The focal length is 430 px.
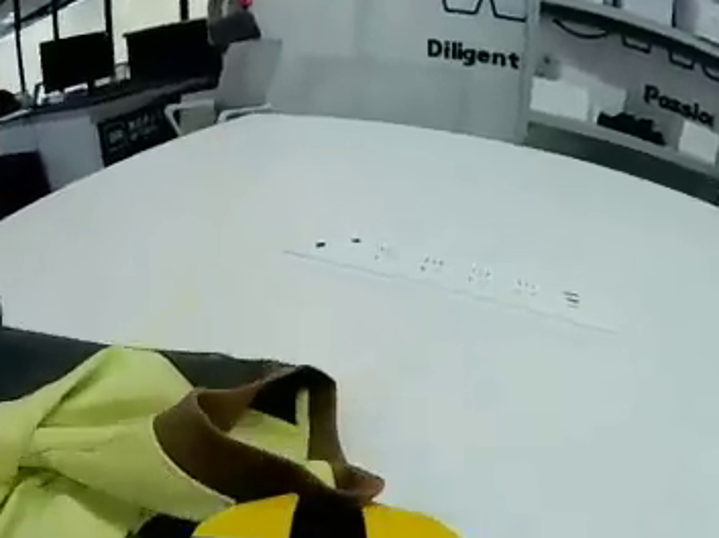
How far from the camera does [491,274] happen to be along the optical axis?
362mm

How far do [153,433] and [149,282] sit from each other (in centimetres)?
21.9

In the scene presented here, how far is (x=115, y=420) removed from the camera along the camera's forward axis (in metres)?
0.164

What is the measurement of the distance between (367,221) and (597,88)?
193.9 cm

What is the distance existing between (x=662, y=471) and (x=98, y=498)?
29.9 cm

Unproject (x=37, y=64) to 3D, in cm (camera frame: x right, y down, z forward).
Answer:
(-368.6, -255.7, 358.9)

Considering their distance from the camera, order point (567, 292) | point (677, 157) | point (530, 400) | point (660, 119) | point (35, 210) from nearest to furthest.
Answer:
point (530, 400) → point (567, 292) → point (35, 210) → point (677, 157) → point (660, 119)

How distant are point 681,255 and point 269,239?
0.503 m

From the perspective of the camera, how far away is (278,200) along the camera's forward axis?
488 mm

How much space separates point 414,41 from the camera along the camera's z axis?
2.268 meters

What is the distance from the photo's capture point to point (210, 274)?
0.344 m

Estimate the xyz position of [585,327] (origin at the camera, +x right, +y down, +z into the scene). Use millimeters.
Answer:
(178, 42, 302)

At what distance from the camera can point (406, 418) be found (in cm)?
22.3

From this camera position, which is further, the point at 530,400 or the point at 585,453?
the point at 530,400

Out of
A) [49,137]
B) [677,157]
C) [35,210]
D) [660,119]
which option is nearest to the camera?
[35,210]

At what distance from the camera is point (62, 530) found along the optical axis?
0.126m

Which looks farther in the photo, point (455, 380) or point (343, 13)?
point (343, 13)

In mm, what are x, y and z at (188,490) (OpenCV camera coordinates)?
(-58, 76, 125)

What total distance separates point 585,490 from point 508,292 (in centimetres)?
18.5

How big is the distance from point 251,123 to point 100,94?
1690mm

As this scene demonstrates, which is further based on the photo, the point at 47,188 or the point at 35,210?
the point at 47,188

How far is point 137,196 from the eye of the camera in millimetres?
505

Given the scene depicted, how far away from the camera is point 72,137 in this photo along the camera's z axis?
1.716 meters
